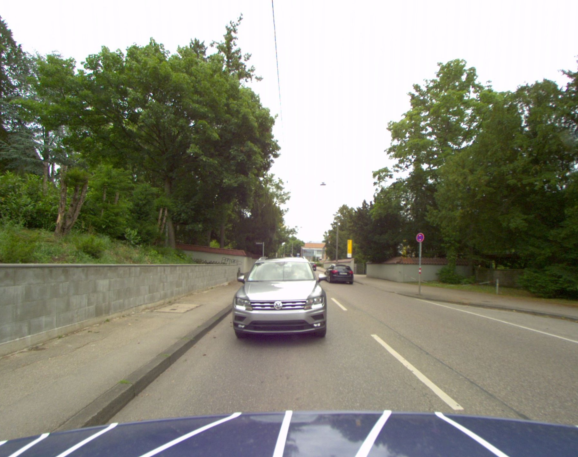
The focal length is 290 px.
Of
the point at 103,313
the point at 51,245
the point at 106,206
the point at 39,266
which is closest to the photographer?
the point at 103,313

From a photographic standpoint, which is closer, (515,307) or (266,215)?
(515,307)

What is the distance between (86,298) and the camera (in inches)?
216

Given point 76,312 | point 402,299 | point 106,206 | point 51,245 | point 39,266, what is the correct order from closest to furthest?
1. point 76,312
2. point 39,266
3. point 51,245
4. point 106,206
5. point 402,299

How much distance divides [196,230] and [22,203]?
10.2 m

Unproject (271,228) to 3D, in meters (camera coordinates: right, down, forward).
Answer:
(-1.52, 0.12, 26.38)

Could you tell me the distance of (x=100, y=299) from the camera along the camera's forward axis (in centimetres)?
587

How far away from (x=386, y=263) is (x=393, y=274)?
2009 mm

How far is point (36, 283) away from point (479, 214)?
660 inches

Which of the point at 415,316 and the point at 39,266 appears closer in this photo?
the point at 39,266

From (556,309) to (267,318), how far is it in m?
11.5

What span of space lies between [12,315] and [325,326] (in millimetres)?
4726

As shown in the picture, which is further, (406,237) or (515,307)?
(406,237)

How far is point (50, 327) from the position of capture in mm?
4607

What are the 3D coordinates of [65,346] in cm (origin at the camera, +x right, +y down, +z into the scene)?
(-381, 201, 477)

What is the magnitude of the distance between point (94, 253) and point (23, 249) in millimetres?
1556

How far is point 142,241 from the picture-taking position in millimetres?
12572

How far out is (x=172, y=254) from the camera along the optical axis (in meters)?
15.6

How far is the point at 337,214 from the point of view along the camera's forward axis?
211 feet

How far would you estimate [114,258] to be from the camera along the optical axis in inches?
370

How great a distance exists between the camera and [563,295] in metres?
12.9

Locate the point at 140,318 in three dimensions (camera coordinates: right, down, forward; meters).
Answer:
(-3.76, 2.29, 7.17)

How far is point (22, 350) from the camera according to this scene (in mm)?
4076
